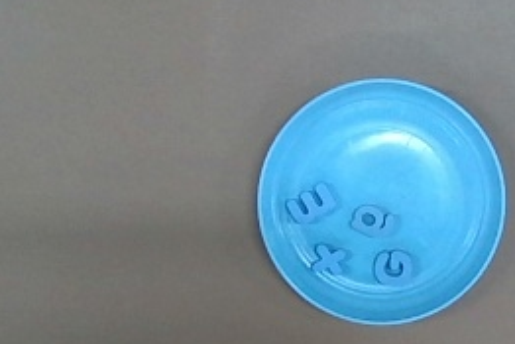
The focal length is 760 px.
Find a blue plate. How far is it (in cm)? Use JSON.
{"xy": [380, 201], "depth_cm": 62.8}
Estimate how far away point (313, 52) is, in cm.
60.6
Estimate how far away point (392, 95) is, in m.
0.600
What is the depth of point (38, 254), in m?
0.644
